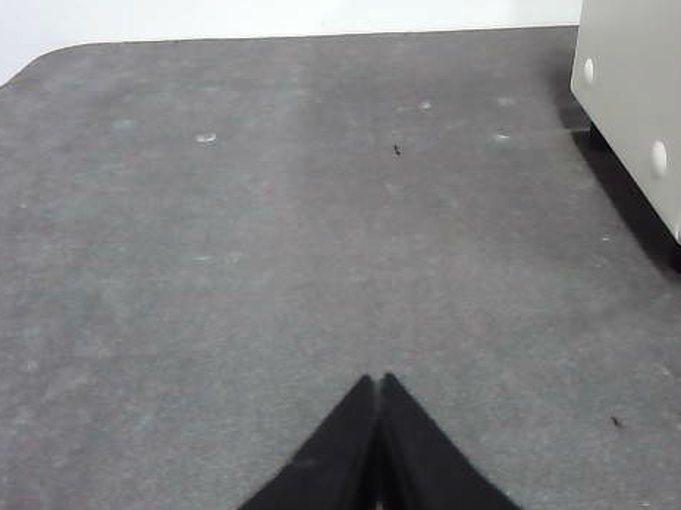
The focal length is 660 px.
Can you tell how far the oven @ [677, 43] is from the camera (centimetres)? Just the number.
29.8
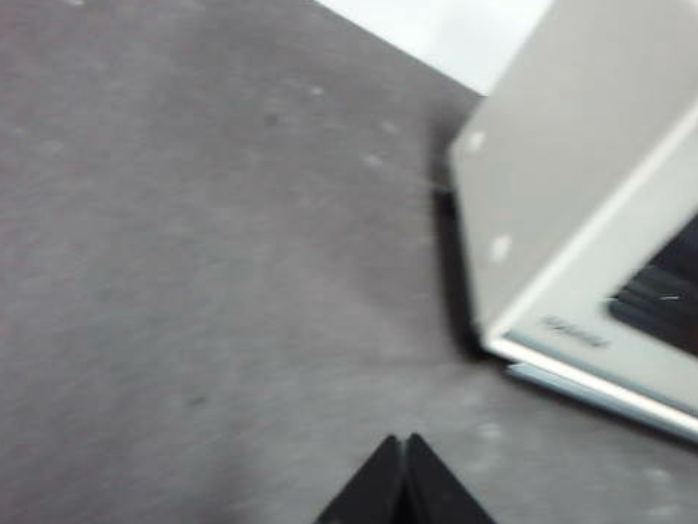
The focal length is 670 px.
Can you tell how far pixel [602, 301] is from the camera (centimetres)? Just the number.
32.3
